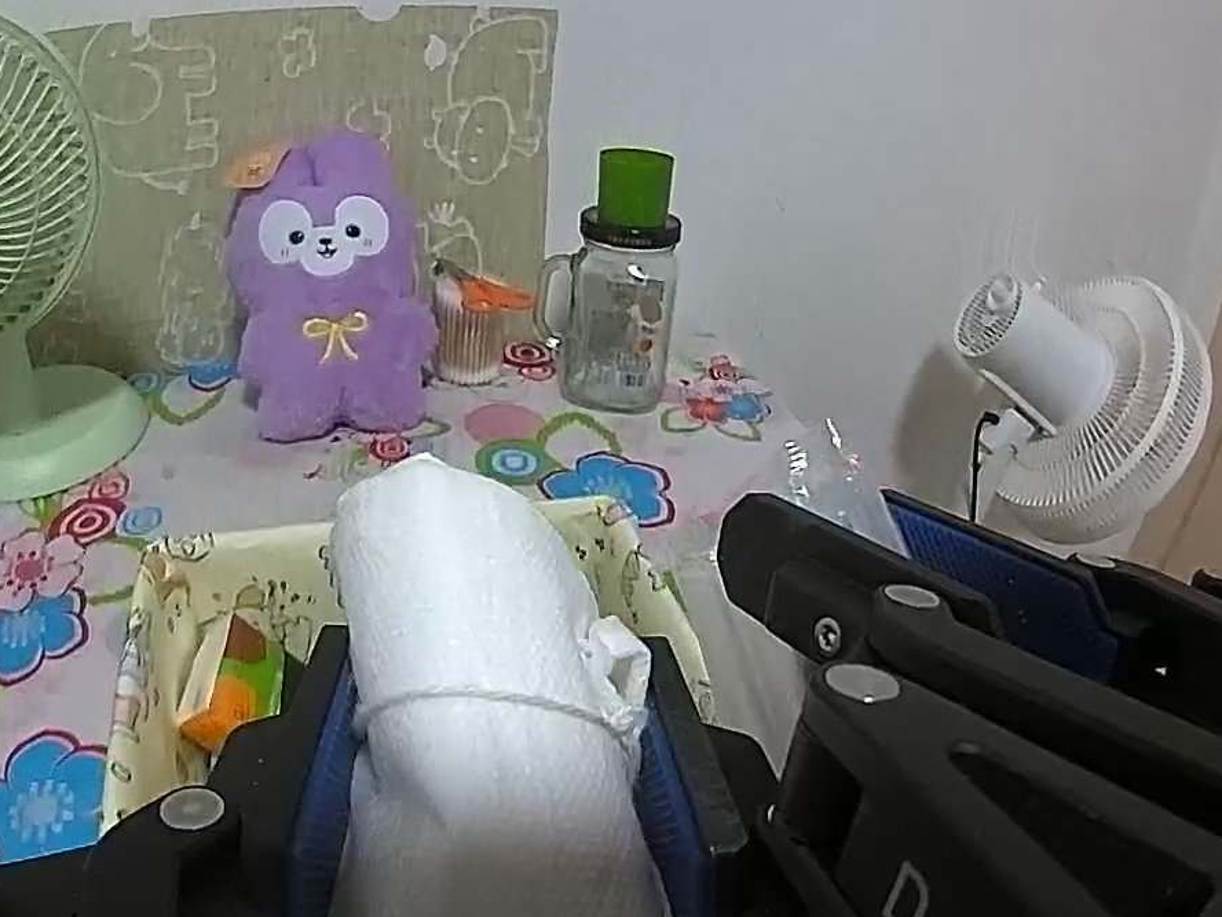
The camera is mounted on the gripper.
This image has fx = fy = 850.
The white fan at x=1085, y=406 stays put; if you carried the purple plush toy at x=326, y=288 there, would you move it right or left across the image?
Right
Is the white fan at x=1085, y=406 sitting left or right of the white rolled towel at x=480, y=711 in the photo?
Right
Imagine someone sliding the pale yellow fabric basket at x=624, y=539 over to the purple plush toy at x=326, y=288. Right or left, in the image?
Left
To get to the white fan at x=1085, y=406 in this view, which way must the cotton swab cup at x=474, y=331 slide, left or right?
Right
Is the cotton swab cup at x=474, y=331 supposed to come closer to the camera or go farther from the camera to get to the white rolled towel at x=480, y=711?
Closer
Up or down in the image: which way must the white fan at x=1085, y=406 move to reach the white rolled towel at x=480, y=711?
Down
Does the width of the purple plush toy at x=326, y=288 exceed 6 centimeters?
Yes
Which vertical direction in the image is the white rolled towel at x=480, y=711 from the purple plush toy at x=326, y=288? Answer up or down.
Down
